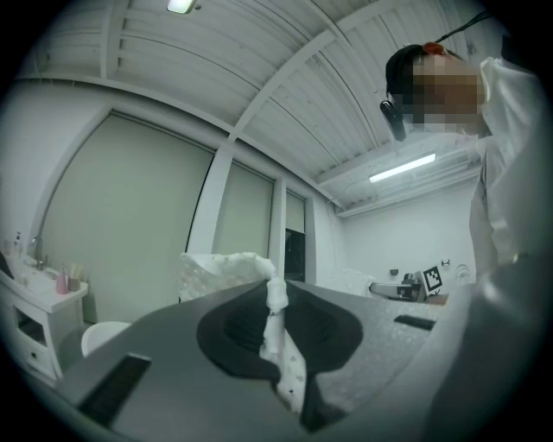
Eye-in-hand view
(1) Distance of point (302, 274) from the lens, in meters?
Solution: About 2.120 meters from the camera.
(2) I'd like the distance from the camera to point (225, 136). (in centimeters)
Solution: I'd say 139.2 centimeters.
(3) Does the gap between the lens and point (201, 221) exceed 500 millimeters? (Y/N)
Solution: Y
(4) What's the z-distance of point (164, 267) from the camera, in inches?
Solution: 32.4 inches.
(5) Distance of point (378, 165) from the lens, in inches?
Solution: 70.8 inches, roughly.
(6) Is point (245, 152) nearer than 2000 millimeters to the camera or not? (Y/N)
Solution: Y
